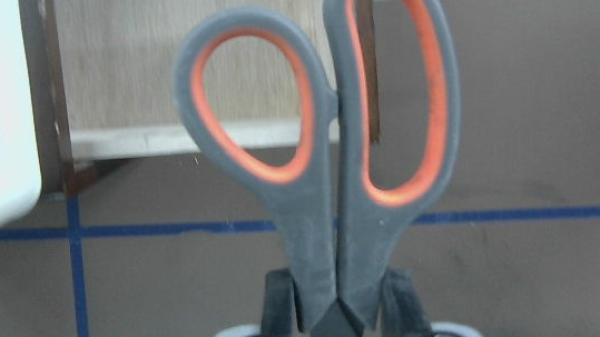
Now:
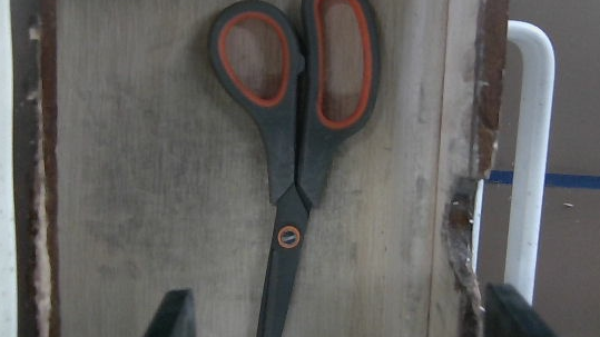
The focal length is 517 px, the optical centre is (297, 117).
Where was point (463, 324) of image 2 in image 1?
out of view
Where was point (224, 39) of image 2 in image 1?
out of view
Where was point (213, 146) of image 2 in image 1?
out of view
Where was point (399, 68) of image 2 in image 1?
out of view
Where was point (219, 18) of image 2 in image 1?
out of view
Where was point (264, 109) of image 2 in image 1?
out of view
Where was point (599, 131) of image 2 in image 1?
out of view
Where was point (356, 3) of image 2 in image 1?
out of view
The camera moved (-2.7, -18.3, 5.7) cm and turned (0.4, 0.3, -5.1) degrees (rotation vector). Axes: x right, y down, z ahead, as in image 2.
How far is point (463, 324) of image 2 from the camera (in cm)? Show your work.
Same point in image 1: out of view, so can't triangulate
Depth by eye ≈ 18.8 cm
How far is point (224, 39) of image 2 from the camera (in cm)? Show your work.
Same point in image 1: out of view, so can't triangulate
Depth by eye ≈ 23.3 cm
